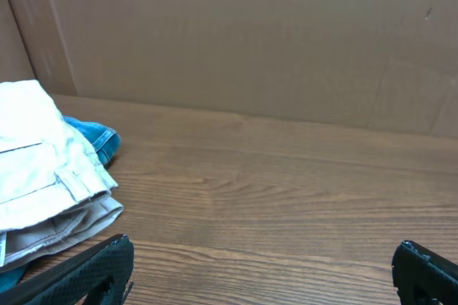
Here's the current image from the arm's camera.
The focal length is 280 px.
How far does the cloth seen at (54,203) sit to either side of the jaws? No need to be exact. Left 186 mm.
how far ahead along the gripper direction is the cloth seen at (54,203)
No need to be exact. 126 mm.
